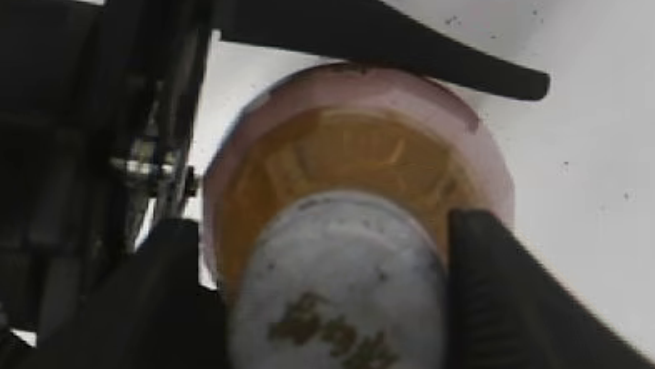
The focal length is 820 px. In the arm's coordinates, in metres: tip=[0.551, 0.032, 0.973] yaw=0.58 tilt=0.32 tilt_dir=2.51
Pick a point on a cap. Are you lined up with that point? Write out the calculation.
Cap: pixel (334, 338)
Where the gripper would land: (326, 277)
Error right in the image ≈ 0.003 m
Error up in the image ≈ -0.002 m
Image right, in the arm's axes = (cos(yaw), sin(yaw)) = (cos(0.58), sin(0.58)) = (0.836, 0.548)
Image up, in the arm's axes = (-sin(yaw), cos(yaw)) = (-0.548, 0.836)
Move = error right · image right + error up · image up = 0.003 · (0.836, 0.548) + (-0.002) · (-0.548, 0.836) = (0.004, 0.000) m
Target = tip + move = (0.551, 0.032) + (0.004, 0.000) = (0.555, 0.032) m
Length of the move = √(0.004² + 0.000²) = 0.004 m
Lined up (within 0.02 m)? 0.004 < 0.02, so yes
